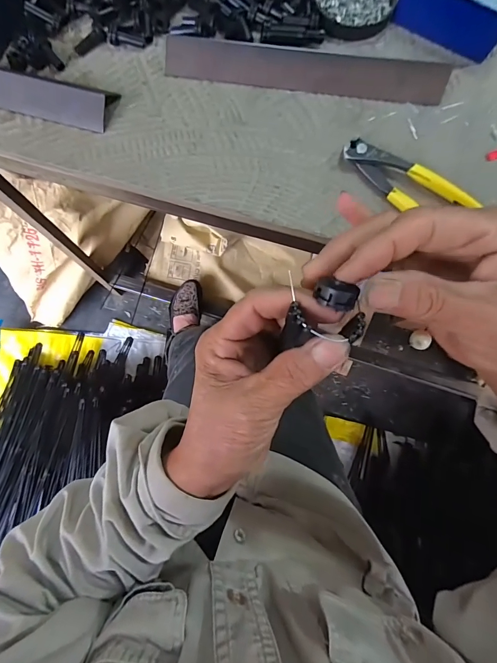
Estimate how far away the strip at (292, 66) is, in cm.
35.8
